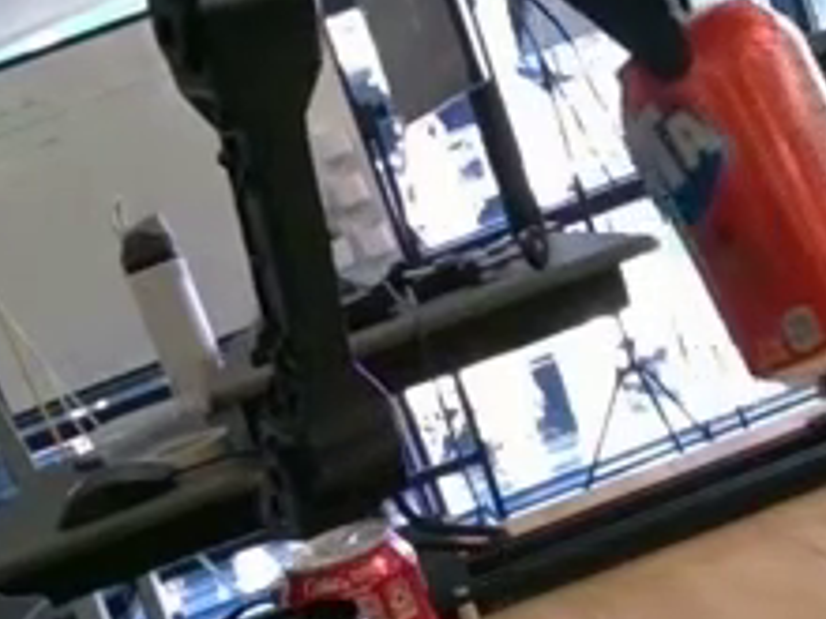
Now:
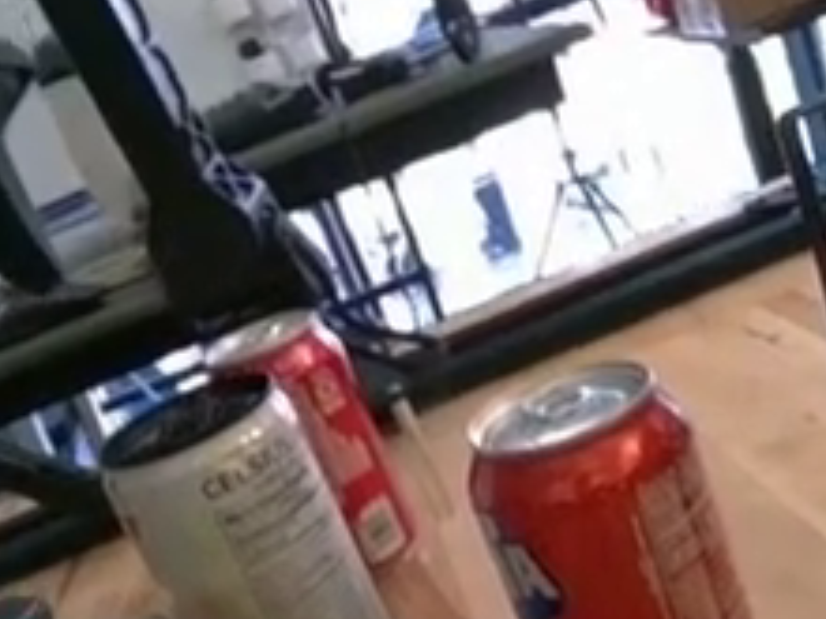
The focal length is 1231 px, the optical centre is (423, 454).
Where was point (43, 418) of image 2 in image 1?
[104, 593]
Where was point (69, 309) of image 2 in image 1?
[143, 489]
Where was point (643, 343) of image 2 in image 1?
[710, 554]
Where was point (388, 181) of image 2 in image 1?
[454, 373]
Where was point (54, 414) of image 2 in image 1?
[115, 589]
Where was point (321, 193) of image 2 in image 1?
[391, 387]
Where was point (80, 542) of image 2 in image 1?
out of view
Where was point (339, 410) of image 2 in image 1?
out of view
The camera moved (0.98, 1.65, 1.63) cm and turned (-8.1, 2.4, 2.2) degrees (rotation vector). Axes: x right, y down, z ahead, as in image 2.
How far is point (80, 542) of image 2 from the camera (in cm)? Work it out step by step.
Same point in image 1: out of view, so can't triangulate
Estimated depth ≈ 79.2 cm
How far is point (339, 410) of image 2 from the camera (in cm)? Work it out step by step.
Same point in image 1: out of view, so can't triangulate
Estimated depth ≈ 54.8 cm
